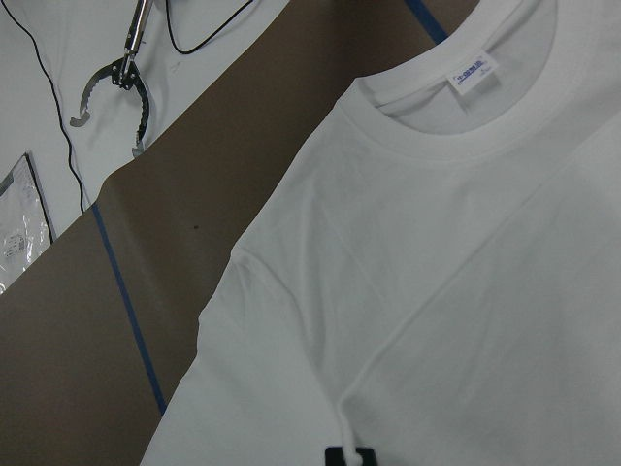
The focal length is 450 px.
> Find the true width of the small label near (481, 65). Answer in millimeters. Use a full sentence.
In reality, the small label near (481, 65) is 18 mm wide.
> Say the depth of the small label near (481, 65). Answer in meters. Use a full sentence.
In this image, the depth of the small label near (481, 65) is roughly 0.320 m.
